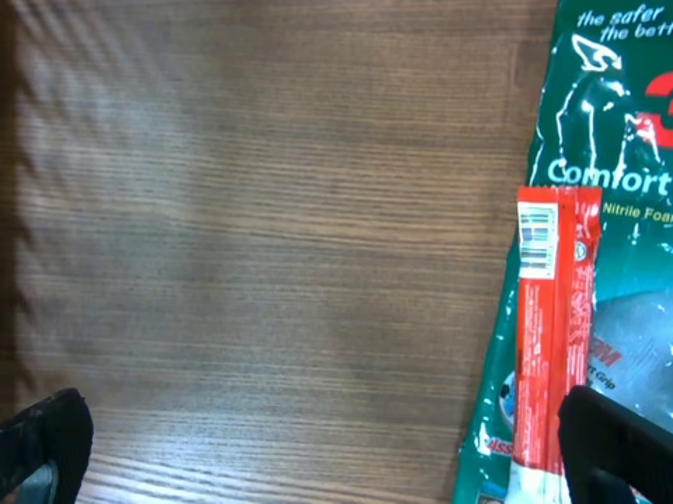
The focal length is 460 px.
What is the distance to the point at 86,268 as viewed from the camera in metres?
0.229

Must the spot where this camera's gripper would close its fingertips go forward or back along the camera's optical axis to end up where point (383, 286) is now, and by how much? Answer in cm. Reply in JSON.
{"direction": "forward", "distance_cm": 12.3}

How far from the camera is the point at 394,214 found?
0.216 metres

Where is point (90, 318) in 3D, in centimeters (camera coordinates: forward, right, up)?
(23.0, -12.6, -3.4)

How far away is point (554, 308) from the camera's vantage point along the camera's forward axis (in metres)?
0.193

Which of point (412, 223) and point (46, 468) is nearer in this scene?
point (46, 468)

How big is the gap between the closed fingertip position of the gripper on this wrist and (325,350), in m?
0.128

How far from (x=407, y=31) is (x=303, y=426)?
0.196m

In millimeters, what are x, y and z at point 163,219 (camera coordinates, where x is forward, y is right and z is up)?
(224, -86, 16)

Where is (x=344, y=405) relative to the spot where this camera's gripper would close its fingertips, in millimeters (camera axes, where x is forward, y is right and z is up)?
(128, 7, -41)

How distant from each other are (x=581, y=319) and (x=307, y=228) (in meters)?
0.126

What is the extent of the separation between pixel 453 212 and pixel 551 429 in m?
0.103

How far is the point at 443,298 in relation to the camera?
0.216 meters

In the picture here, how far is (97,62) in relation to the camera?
222 millimetres

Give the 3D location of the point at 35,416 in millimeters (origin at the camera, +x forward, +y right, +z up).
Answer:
(78, -53, -29)

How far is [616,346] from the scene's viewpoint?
19.2cm

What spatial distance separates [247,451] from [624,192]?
21.0 centimetres

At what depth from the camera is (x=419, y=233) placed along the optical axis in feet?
0.706

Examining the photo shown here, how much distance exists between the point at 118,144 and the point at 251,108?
0.229 feet

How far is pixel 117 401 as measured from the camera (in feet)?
0.760

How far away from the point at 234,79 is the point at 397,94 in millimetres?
78

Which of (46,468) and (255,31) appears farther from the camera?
(255,31)

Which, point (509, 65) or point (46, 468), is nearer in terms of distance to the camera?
point (46, 468)

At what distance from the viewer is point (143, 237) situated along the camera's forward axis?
225 mm

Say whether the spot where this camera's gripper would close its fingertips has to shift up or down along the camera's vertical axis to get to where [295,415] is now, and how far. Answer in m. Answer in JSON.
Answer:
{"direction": "down", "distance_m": 0.047}
